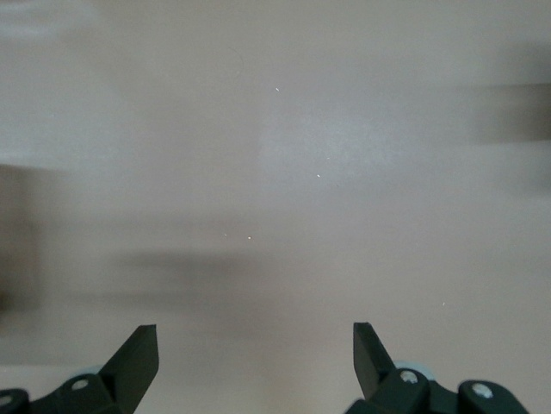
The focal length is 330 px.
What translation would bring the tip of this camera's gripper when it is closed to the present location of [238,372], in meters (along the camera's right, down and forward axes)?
(-0.066, 0.264, 0.493)

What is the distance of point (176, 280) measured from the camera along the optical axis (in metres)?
0.641

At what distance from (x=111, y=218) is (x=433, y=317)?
2.118 ft

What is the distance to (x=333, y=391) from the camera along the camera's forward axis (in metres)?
0.657

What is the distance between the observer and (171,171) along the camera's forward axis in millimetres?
620

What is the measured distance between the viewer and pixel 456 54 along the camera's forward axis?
23.22 inches

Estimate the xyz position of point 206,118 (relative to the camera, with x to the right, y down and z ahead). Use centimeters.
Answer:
(-13.1, -16.4, 61.1)

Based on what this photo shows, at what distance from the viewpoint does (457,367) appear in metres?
0.647

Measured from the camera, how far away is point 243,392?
66.1 cm

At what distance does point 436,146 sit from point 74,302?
754mm

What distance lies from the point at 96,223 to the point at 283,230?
357 mm

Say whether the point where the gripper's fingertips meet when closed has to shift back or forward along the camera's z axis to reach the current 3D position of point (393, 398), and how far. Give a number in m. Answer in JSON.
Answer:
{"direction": "back", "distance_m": 0.068}

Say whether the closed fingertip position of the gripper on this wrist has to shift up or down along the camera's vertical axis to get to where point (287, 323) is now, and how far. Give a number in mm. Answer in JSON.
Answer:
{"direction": "down", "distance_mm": 162}

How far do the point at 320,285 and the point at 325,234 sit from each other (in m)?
0.099

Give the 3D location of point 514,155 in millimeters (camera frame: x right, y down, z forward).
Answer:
(434, -96, 604)

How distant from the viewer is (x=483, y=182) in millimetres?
611

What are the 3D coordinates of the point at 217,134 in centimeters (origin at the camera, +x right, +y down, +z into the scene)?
(-11.1, -13.6, 61.3)

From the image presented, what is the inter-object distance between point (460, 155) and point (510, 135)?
9.7 cm

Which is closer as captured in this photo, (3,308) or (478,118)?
(478,118)

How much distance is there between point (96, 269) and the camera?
0.642 metres

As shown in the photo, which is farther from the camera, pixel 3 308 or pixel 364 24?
pixel 3 308

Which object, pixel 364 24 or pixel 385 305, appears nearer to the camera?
pixel 364 24

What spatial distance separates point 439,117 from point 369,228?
236 mm

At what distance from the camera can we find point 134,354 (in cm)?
12.9

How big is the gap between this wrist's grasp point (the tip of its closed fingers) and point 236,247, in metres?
0.473
